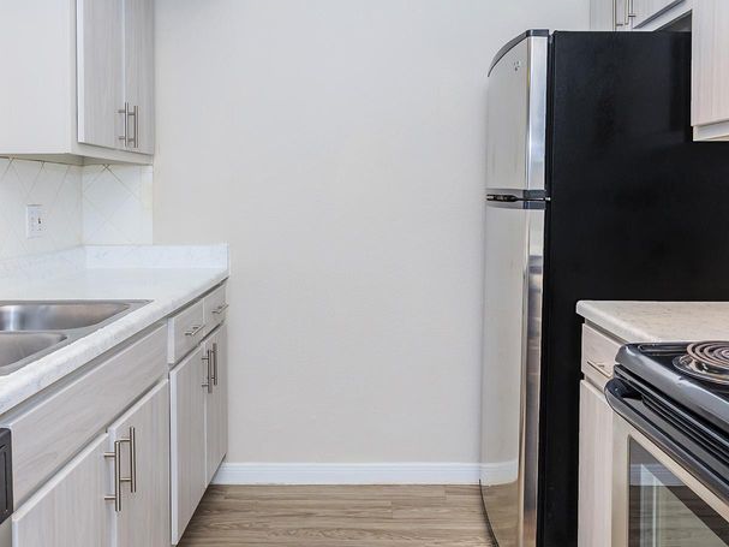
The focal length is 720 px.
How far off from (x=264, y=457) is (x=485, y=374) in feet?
3.36

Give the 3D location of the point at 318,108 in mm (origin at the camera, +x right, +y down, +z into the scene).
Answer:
(-185, -683, 2956)

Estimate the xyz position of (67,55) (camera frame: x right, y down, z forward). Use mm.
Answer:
(-890, -657, 2173)

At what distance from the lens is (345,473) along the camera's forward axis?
3.10 metres

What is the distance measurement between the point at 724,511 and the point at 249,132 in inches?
92.1

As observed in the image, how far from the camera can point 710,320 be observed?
5.78 ft

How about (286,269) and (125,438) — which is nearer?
(125,438)

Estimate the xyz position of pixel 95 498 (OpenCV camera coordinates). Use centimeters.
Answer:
(-57, 47, 160)

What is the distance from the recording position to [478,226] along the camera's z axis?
2.97m

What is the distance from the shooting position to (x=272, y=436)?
3103 millimetres

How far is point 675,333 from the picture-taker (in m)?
1.58

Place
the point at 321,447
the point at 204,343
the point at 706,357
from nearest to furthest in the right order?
1. the point at 706,357
2. the point at 204,343
3. the point at 321,447

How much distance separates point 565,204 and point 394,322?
116 cm

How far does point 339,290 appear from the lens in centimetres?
303

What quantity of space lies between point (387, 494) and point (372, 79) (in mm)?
1682

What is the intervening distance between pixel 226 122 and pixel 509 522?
1.85 m

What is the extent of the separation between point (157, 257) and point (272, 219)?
0.49 metres

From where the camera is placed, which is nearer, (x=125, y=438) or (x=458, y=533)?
(x=125, y=438)

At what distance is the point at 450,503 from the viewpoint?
2896 millimetres

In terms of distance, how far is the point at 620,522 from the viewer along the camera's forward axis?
1.55 meters

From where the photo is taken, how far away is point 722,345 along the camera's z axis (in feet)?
4.58

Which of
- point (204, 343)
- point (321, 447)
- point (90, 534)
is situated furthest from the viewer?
point (321, 447)
